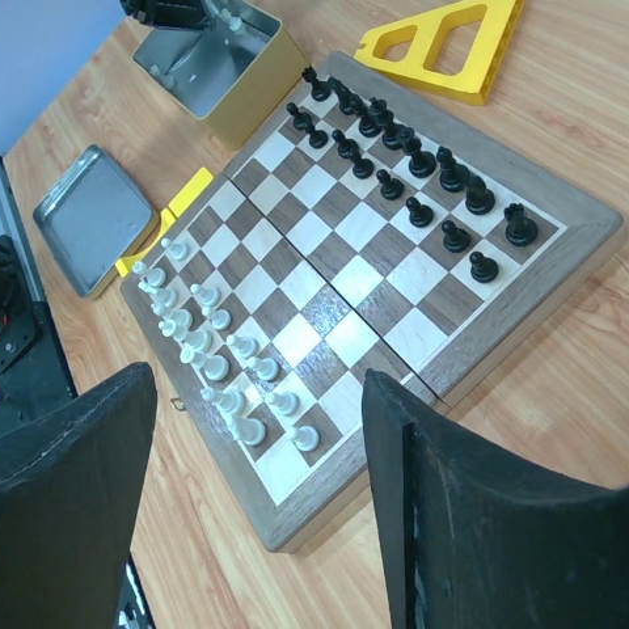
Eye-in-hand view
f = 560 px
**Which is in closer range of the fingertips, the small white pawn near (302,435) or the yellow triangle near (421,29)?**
small white pawn

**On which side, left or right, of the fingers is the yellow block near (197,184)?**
left

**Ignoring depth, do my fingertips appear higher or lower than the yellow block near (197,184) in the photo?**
lower

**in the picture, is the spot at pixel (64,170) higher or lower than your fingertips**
higher

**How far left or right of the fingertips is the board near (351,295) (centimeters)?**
right 5.5

